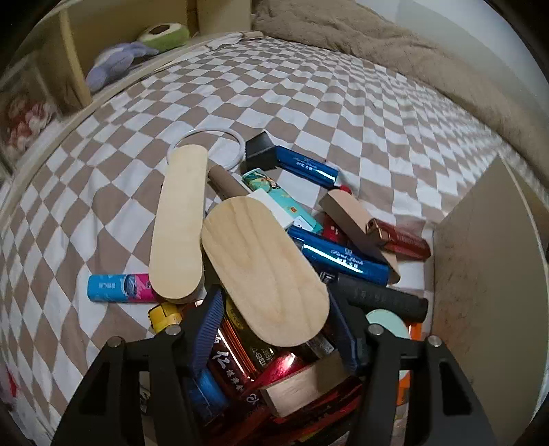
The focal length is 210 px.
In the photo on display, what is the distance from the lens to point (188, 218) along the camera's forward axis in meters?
0.130

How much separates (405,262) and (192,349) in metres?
0.173

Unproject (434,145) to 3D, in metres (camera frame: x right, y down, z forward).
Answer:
(0.280, -0.156, 0.260)

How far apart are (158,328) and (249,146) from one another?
0.162 meters

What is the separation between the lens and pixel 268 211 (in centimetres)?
11.9

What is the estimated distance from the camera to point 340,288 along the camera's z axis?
0.410 feet

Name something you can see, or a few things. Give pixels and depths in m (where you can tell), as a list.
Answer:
- wide wooden paddle [264,271]: 0.104 m
- wide paddle red foil packets [240,347]: 0.108 m
- narrow wooden paddle [178,223]: 0.127 m
- black cylinder [381,298]: 0.123 m
- wooden block [302,388]: 0.083 m
- cardboard box [480,274]

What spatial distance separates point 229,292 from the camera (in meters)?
0.100

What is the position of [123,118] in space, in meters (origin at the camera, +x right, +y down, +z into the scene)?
(-0.221, -0.175, 0.220)

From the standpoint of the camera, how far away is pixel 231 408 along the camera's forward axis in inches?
3.31

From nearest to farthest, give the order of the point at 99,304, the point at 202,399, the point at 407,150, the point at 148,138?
the point at 202,399
the point at 99,304
the point at 148,138
the point at 407,150

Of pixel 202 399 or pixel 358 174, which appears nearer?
pixel 202 399

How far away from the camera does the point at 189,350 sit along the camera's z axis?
6.4 centimetres

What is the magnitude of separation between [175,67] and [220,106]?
26.5cm

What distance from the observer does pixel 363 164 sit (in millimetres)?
217

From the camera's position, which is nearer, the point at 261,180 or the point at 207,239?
the point at 207,239

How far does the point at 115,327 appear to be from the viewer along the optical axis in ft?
0.348

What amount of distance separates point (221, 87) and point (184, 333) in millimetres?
348
